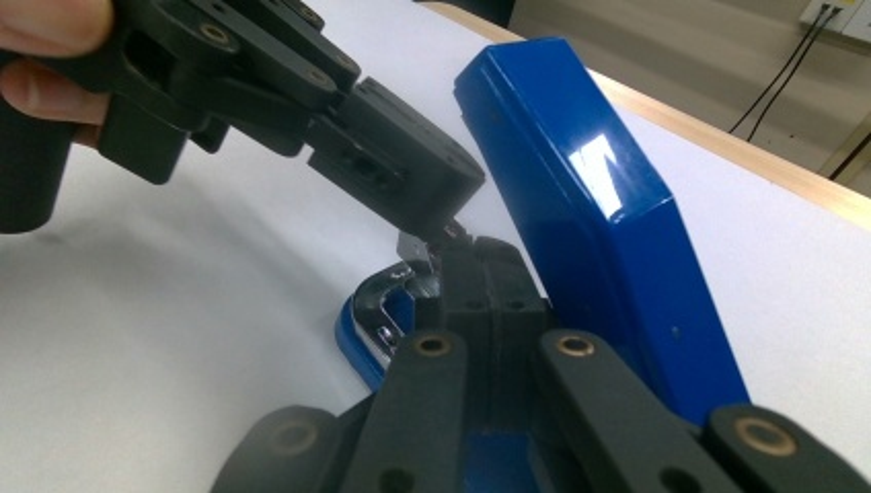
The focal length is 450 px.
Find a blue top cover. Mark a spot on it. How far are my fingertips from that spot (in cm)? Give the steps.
Where the fingertips would meet: pixel (470, 272), depth ≈ 11.2 cm
Blue top cover: pixel (588, 198), depth ≈ 6.7 cm
Forward = object depth − fingertip depth = 6.7 − 11.2 = -4.5 cm
Right of the fingertips ≈ 1.4 cm
Down from the fingertips ≈ -1.4 cm
Distance = √(forward² + right² + down²) = √((-4.5)² + 1.4² + (-1.4)²) = 4.9 cm
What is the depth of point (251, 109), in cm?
9.4
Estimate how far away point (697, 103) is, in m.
1.215
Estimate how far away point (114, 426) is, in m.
0.114
